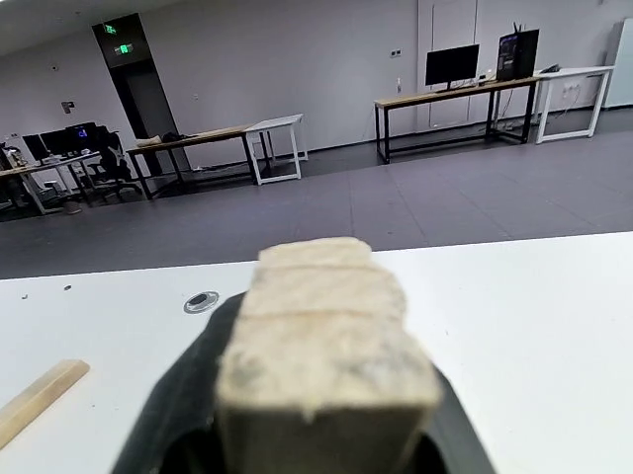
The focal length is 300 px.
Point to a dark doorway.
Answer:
(144, 104)

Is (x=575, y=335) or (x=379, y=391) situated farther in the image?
(x=575, y=335)

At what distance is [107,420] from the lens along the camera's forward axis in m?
0.285

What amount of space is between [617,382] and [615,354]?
1.22 inches

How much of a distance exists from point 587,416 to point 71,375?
484mm

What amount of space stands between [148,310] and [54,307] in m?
0.198

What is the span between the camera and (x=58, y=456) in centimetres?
26.3

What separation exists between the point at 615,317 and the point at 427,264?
183 millimetres

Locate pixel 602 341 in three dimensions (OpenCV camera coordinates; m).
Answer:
(0.252, 0.072, 0.259)

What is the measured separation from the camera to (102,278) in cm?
51.8

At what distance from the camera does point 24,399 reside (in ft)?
1.006

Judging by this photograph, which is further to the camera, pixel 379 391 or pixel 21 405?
pixel 21 405

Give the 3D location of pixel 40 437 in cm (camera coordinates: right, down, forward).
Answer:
(-26.3, 17.3, 28.1)

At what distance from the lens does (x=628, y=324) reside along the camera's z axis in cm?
26.5

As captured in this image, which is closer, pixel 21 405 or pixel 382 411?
pixel 382 411

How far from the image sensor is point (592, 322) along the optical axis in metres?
0.277

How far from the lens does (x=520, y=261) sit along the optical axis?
14.25 inches

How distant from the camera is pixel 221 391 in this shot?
0.052m

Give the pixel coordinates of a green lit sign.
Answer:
(123,48)
